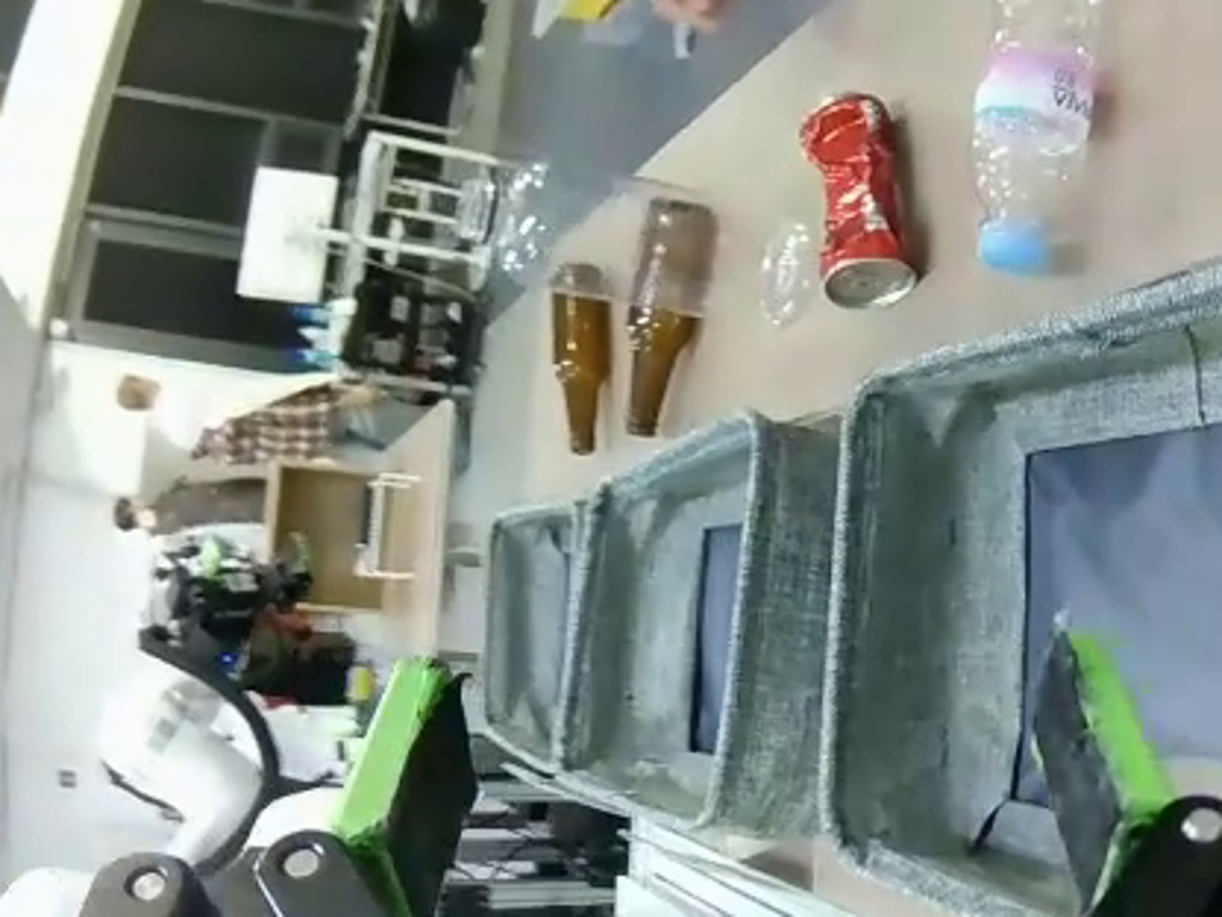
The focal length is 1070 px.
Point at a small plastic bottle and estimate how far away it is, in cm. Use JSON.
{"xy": [1035, 98], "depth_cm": 44.9}
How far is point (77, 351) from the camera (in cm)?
473.5
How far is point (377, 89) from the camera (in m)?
5.195
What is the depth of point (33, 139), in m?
4.252
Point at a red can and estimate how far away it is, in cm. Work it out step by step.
Pixel: (847, 136)
Edges: (841, 95), (874, 307)
Apparent size = sqrt((874 - 841)^2 + (307 - 95)^2) = 215 px
Real size: about 12.8 cm
Depth = focal length * real size / apparent size = 1070 * 12.8 / 215 = 63.7 cm
